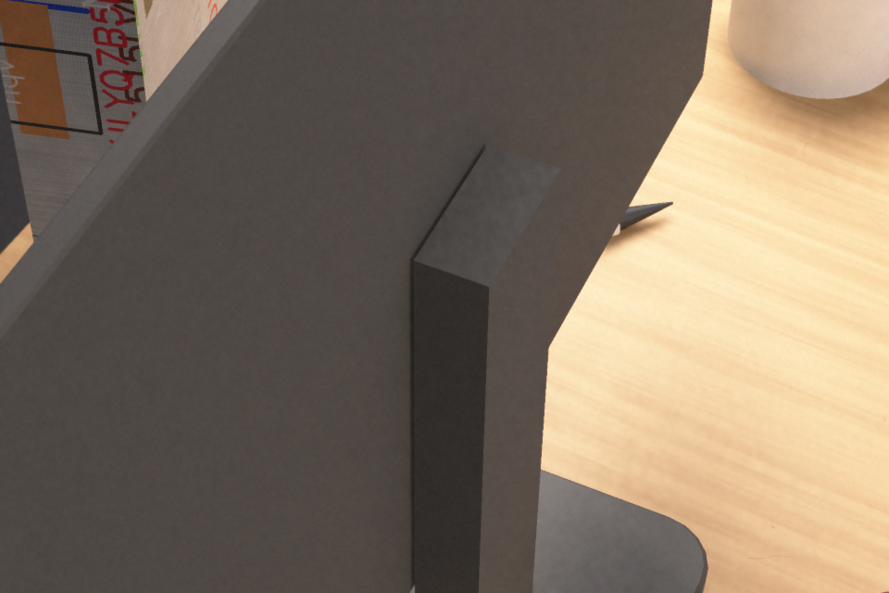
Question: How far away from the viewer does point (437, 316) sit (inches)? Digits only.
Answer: 26.8

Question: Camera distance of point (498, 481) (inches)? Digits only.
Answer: 29.7

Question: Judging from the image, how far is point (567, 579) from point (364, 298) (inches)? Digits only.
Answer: 12.1

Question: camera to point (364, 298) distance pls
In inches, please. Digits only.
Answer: 25.2

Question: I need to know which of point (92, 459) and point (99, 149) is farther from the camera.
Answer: point (99, 149)

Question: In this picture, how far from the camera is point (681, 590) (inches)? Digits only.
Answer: 35.9

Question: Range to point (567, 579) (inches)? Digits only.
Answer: 36.1

